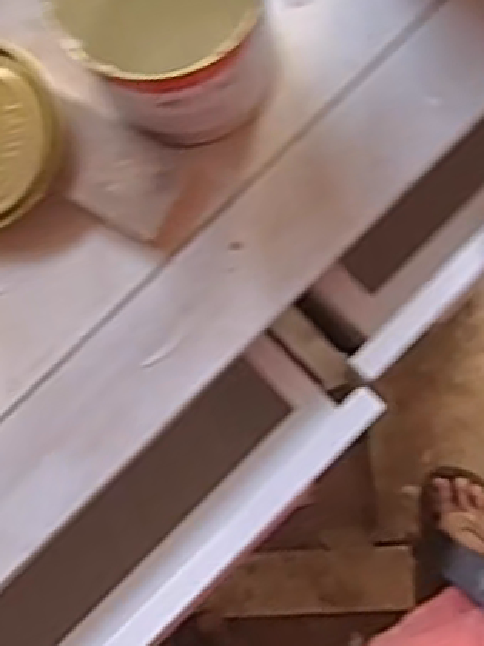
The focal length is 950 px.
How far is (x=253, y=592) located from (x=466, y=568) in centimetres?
80.2

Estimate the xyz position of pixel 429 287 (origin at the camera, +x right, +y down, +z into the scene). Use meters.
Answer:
(0.108, -0.021, 0.546)

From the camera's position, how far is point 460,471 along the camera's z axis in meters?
1.330

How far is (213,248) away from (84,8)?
0.482 feet

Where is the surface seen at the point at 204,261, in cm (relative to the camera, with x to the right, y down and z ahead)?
(-2.1, -3.4, 52.4)

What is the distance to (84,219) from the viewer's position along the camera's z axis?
0.525m

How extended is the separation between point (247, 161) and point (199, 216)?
0.041m

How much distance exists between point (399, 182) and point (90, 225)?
0.567 feet

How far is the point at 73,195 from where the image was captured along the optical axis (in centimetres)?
52.2

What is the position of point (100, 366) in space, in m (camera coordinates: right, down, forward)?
(-0.074, 0.022, 0.514)

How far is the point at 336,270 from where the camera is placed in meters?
0.569

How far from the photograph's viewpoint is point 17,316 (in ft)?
1.754

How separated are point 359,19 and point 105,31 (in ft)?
0.476

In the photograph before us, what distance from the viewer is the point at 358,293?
56.7cm

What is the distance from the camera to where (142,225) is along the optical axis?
1.712 ft

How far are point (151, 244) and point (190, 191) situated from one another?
36mm

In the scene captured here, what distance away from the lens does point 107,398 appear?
0.514 meters

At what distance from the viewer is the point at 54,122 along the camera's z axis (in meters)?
0.517
